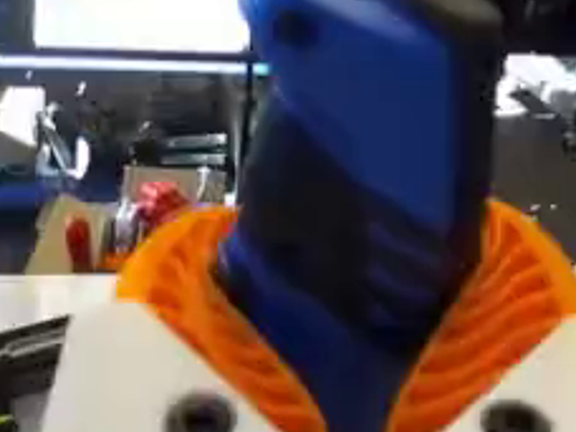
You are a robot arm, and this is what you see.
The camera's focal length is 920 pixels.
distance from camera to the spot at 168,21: 2.34 meters.
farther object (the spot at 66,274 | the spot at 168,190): The spot at 168,190.
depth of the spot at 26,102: 3.03 meters.
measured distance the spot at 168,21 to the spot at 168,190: 1.18 meters.
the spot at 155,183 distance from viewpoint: 1.29 meters.
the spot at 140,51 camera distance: 2.14 meters.
